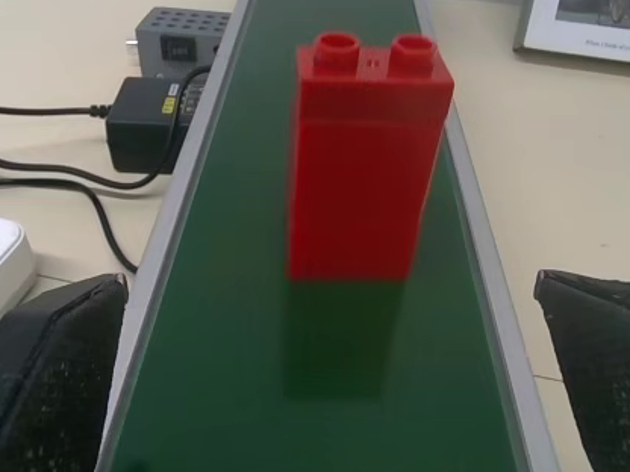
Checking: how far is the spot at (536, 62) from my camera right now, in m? 0.460 meters
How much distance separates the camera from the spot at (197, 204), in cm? 17.5 centimeters
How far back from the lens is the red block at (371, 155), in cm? 13.2 centimeters
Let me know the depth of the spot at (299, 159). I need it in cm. 13.2 centimeters
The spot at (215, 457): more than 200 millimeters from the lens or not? no
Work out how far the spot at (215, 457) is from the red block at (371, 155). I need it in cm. 7.1 centimeters
